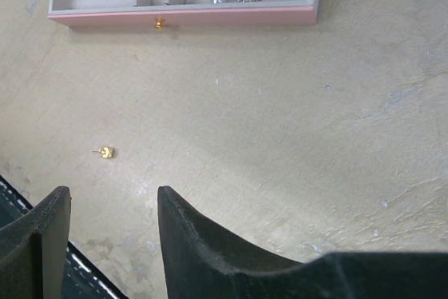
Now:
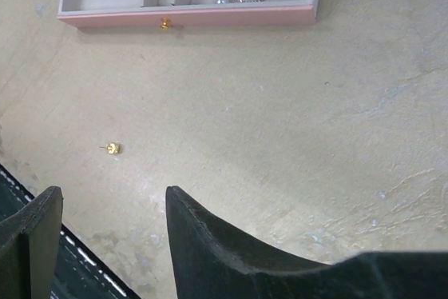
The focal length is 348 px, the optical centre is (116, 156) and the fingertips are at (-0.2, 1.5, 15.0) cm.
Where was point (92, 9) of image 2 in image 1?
[83, 7]
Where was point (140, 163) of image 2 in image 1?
[134, 168]
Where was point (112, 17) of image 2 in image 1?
[104, 16]
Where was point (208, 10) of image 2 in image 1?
[203, 10]
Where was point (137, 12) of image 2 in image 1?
[130, 11]
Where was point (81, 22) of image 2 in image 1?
[73, 21]
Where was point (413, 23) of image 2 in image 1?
[418, 24]
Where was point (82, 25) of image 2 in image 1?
[74, 25]
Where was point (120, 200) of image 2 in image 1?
[115, 205]
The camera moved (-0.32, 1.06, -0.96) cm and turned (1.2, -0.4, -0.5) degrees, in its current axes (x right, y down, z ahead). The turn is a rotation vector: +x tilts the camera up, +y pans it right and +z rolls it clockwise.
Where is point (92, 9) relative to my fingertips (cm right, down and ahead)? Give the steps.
Match in image 1: (83, 7)
Lens distortion: small
With the camera's turn undone = (83, 7) rotated by (-1.2, 0.4, 0.5) degrees = (87, 15)
Shift in y = 15 − 9 = 6 px, too small to triangulate
Depth by eye ≈ 34.0 cm
Right of the camera = (x − centre x) × depth / focal length = (92 − 116) × 34.0 / 348 = -2.3 cm
Down from the camera = (y − centre y) × depth / focal length = (9 − 156) × 34.0 / 348 = -14.4 cm
From the fingertips = (right, down, depth) − fingertips = (-2.3, -14.4, 34.0) − (-0.2, 1.5, 15.0) = (-2.1, -15.9, 19.0) cm
Between the fingers? no
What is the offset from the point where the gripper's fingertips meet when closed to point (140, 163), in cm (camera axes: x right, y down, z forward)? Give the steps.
Match in image 1: (134, 168)
Lens distortion: small
With the camera's turn undone = (134, 168) rotated by (-1.2, 0.4, 0.5) degrees = (136, 175)
Shift in y = 175 − 163 = 12 px
Pixels from centre = 175 − 156 = 19 px
Depth = (focal length × move down − pixels from centre × move ahead) / shift = (348 × 1.06 − 19 × (-0.96)) / 12 = (368.88 − (-18.24)) / 12 = 387.12 / 12 = 32.3 cm
Right of the camera = (x − centre x) × depth / focal length = (140 − 116) × 32.3 / 348 = 2.2 cm
Down from the camera = (y − centre y) × depth / focal length = (163 − 156) × 32.3 / 348 = 0.6 cm
From the fingertips = (right, down, depth) − fingertips = (2.2, 0.6, 32.3) − (-0.2, 1.5, 15.0) = (2.4, -0.9, 17.3) cm
Between the fingers? no
